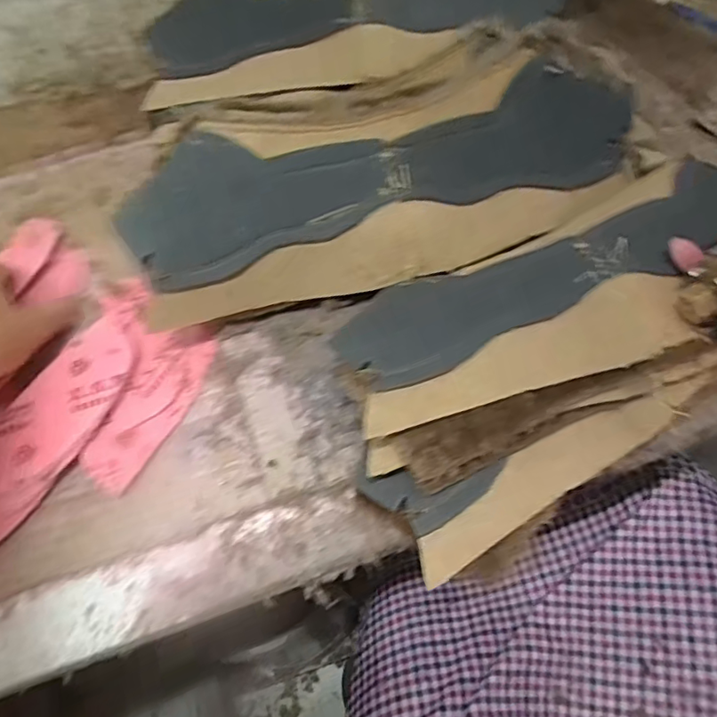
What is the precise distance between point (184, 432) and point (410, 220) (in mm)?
203

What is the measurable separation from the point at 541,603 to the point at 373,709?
0.543ft

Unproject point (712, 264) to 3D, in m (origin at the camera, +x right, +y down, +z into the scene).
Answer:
(0.202, -0.054, 0.319)

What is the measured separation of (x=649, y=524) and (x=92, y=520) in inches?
17.02

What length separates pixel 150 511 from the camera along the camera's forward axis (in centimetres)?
33.6

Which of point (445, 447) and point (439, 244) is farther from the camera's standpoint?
point (439, 244)

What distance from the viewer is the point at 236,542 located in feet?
1.07

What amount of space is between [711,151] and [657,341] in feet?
0.79

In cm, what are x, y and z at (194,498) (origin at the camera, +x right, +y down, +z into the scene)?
(-10.0, 8.5, 33.9)

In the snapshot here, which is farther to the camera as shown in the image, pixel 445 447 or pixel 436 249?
pixel 436 249

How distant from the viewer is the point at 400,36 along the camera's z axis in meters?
0.43

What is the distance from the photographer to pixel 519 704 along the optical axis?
43.5 cm

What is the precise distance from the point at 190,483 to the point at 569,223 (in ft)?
0.99

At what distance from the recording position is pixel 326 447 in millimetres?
347

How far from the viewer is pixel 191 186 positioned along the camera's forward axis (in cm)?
34.5

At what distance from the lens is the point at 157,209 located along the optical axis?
1.117 feet

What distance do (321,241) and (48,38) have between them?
31.9cm

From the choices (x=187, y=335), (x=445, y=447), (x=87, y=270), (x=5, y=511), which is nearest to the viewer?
(x=445, y=447)

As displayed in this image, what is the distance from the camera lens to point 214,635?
2.255 ft

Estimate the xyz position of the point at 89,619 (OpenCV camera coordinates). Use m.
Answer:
(-0.149, 0.145, 0.310)

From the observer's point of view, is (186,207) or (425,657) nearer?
(186,207)

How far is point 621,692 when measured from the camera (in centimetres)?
43.7

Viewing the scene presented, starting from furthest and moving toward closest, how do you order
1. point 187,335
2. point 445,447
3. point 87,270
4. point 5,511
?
point 87,270 > point 187,335 > point 5,511 > point 445,447
